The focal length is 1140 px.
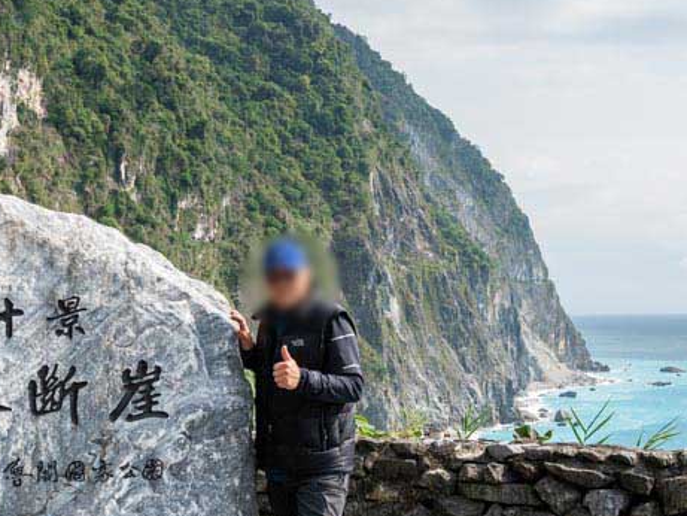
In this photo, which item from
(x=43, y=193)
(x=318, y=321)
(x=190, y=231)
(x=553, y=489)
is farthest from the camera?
(x=190, y=231)

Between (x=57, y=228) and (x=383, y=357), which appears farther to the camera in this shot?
(x=383, y=357)

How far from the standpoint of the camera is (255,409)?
5.53 m

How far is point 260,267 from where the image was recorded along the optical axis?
5470mm

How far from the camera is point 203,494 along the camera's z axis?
5071mm

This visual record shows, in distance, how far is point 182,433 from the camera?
16.8ft

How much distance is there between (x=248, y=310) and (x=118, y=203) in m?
56.5

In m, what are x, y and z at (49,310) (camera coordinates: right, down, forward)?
(-1.38, 0.25, 5.28)

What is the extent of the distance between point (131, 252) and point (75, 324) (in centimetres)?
46

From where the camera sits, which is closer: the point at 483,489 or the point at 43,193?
the point at 483,489

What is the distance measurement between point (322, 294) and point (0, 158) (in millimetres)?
51730

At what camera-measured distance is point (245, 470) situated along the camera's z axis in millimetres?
5188

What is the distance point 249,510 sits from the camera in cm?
519

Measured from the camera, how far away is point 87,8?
6823cm

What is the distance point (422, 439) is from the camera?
6.73 m

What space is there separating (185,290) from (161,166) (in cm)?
6100

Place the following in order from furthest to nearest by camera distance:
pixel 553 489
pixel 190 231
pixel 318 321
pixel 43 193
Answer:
1. pixel 190 231
2. pixel 43 193
3. pixel 553 489
4. pixel 318 321

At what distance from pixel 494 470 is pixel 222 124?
6921 cm

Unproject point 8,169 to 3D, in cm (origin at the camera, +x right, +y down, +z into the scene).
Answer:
(-1637, -433, 5462)

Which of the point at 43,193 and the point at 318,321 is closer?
the point at 318,321

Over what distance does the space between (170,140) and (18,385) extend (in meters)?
62.2

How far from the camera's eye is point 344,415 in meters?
5.16

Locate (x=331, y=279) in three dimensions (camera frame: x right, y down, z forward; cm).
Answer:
(-6, 11, 582)
